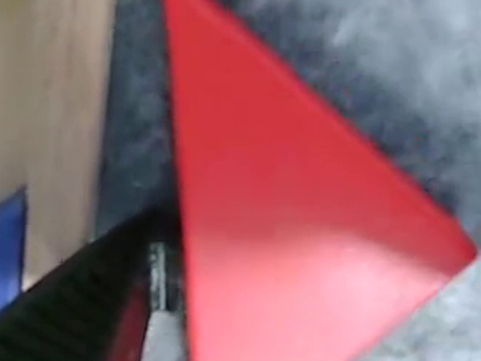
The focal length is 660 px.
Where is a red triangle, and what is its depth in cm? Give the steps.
Pixel: (291, 189)
Opposite edges: (180, 209), (424, 191)
Apparent size = sqrt((424 - 180)^2 + (209 - 191)^2) = 245 px
Actual size ≈ 3.9 cm
Distance = focal length * actual size / apparent size = 660 * 3.9 / 245 = 10.5 cm
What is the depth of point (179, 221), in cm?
11.6
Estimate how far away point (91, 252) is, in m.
0.10
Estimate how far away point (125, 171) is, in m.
0.11
